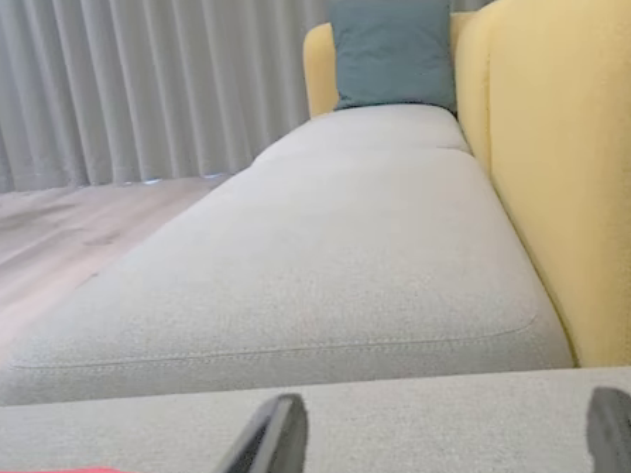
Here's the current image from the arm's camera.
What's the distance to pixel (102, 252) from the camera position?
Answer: 2.6m
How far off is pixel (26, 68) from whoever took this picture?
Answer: 4.0m
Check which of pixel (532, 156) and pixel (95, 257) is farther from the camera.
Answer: pixel (95, 257)
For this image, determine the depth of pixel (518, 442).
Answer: 0.3m
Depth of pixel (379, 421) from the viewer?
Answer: 0.4m
